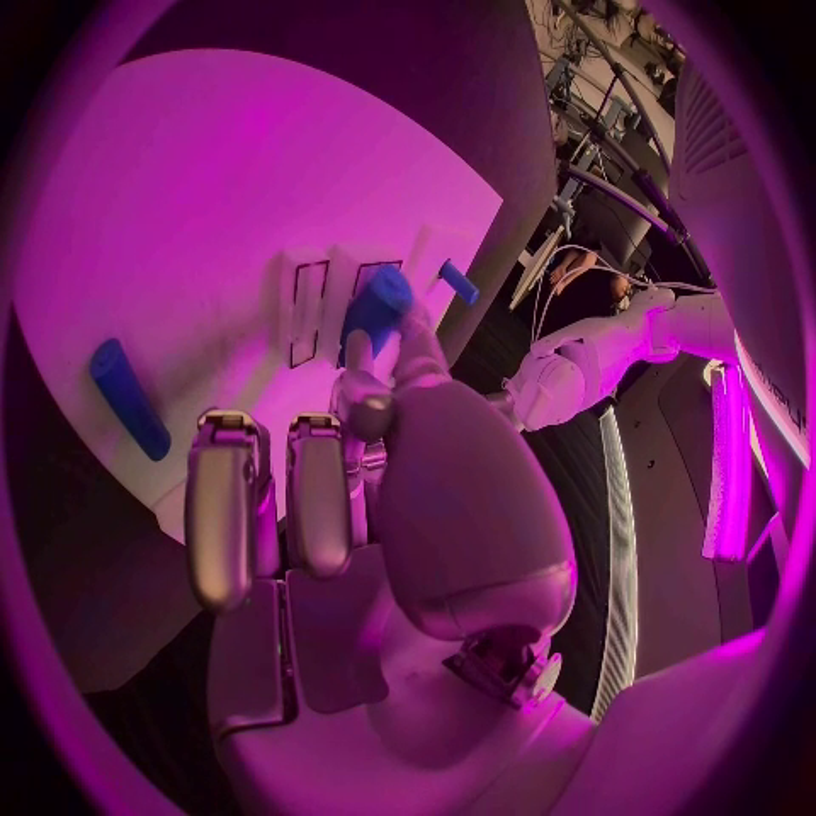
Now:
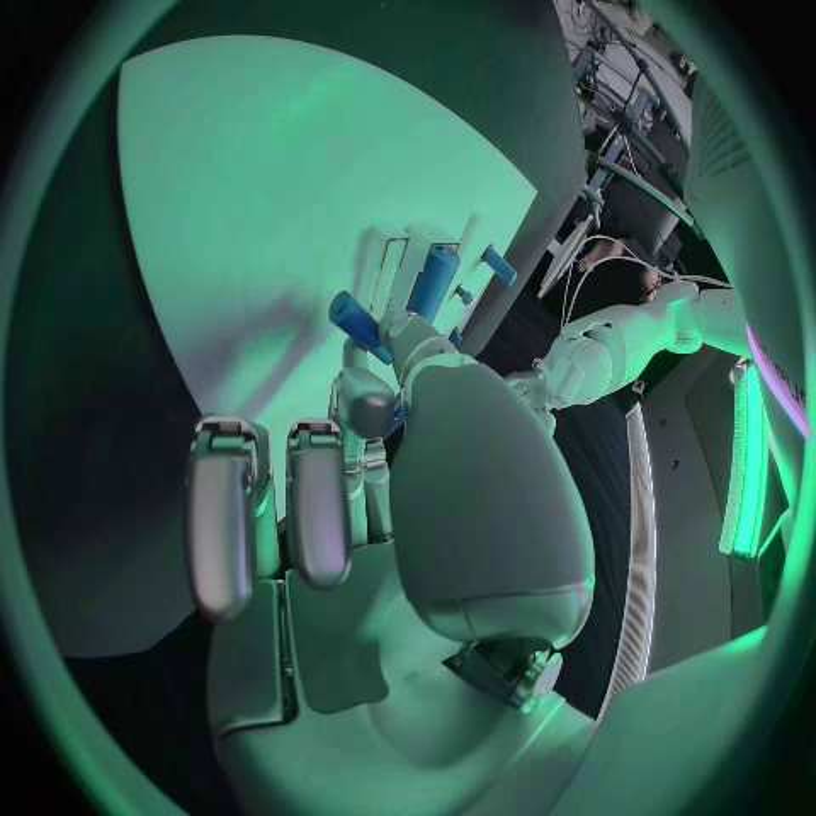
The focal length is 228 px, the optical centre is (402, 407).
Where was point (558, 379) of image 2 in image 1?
[525, 405]
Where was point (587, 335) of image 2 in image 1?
[558, 352]
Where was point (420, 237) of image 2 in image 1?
[347, 258]
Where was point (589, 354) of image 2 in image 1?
[558, 374]
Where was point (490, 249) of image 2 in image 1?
[448, 264]
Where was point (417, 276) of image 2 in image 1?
[348, 303]
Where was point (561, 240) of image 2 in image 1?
[532, 251]
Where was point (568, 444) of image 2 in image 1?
[544, 452]
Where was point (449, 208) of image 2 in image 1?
[390, 220]
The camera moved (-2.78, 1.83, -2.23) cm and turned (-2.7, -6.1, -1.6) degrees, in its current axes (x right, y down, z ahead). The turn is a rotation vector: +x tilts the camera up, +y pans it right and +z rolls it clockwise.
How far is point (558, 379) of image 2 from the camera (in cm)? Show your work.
Match in image 1: (525, 405)
Lens distortion: too large to triangulate
Depth ≈ 29.7 cm
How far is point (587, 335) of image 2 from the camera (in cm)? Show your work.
Match in image 1: (558, 352)
Lens distortion: too large to triangulate
Depth ≈ 29.7 cm
